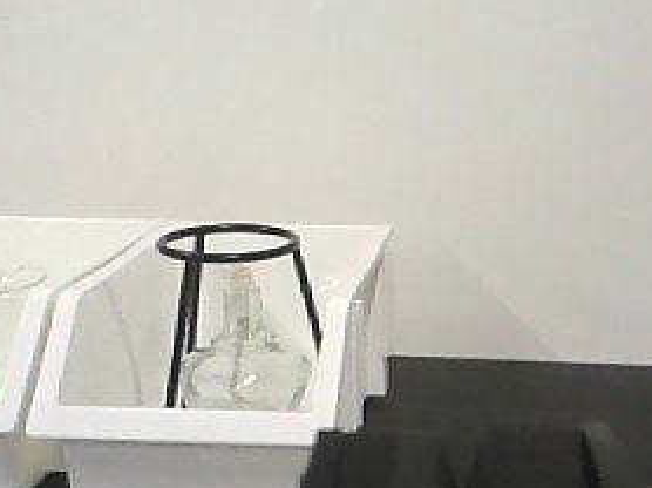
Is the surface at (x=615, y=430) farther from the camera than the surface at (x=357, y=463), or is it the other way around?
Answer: the surface at (x=615, y=430)
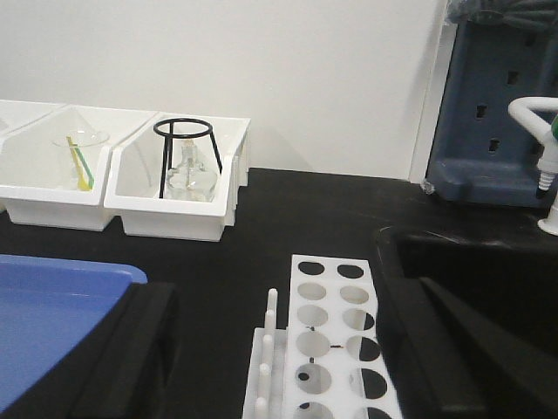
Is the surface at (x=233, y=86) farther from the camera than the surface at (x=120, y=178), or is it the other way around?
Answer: the surface at (x=233, y=86)
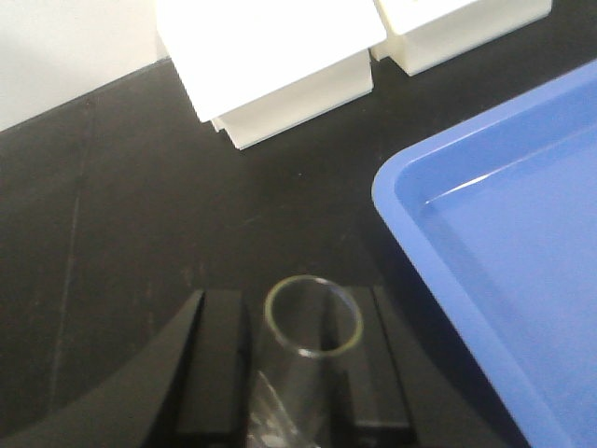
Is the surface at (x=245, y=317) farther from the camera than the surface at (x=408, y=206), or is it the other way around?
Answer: the surface at (x=408, y=206)
